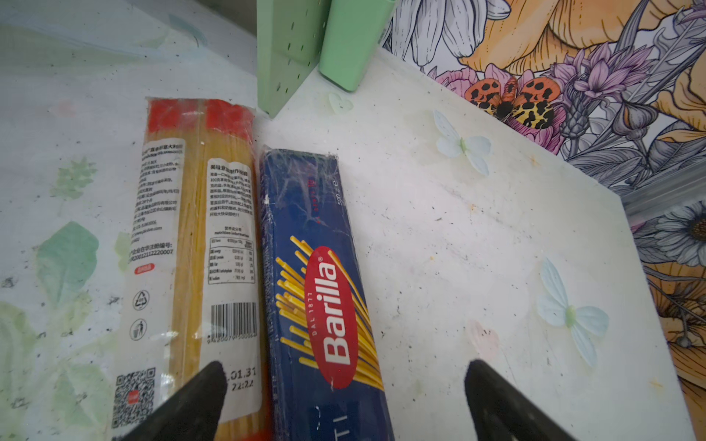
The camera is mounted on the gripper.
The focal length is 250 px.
the red-ended bag @ (191,229) distance from viewpoint	16.4 centimetres
farther item, the dark blue Barilla box @ (317,267) vs the spot at (553,410)	The spot at (553,410)
the spot at (153,272) depth value	15.0 centimetres
sensor-to-spot at (110,380) distance	14.7 centimetres
